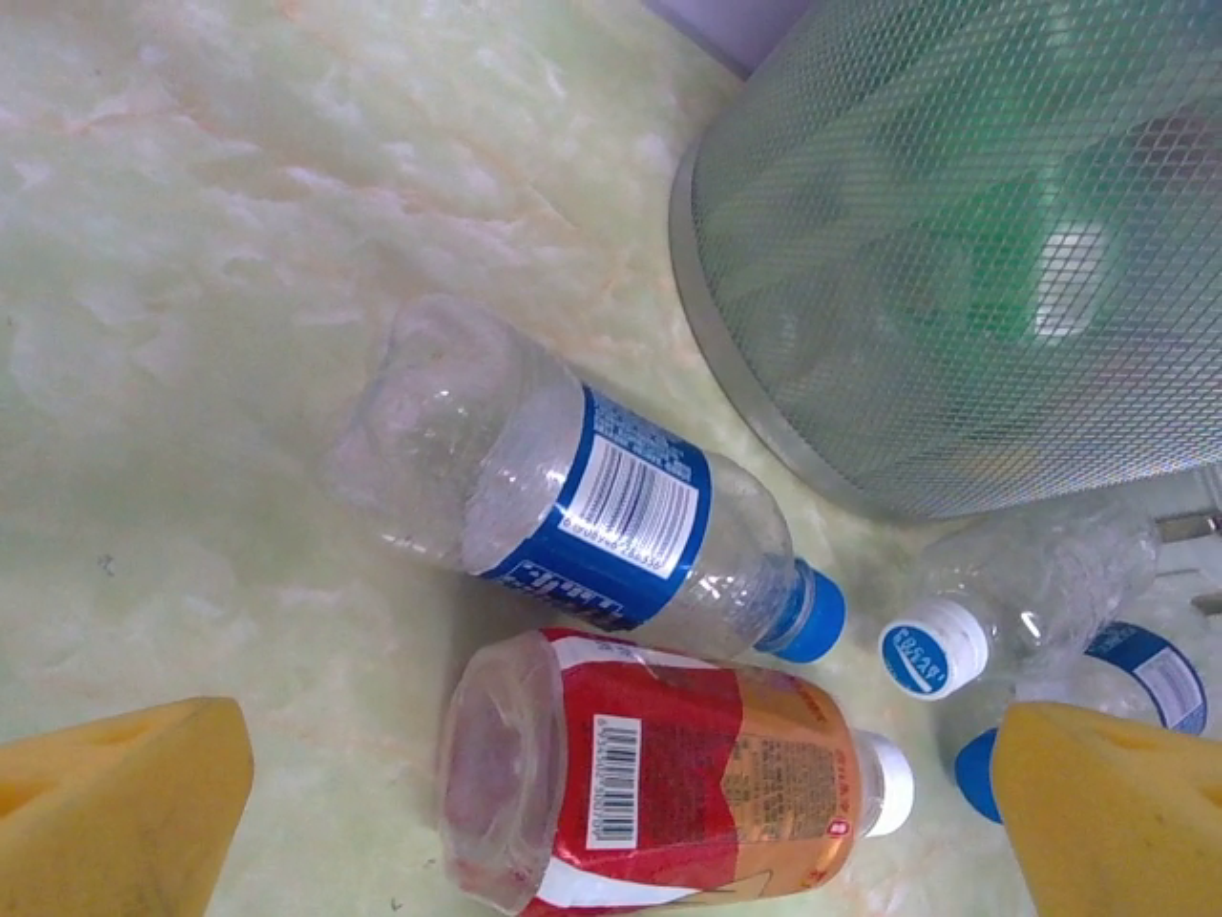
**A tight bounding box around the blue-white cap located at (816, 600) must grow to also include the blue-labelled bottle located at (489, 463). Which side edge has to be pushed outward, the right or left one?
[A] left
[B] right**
A

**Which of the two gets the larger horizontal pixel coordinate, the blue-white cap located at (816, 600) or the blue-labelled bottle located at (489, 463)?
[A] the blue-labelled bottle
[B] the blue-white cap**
B

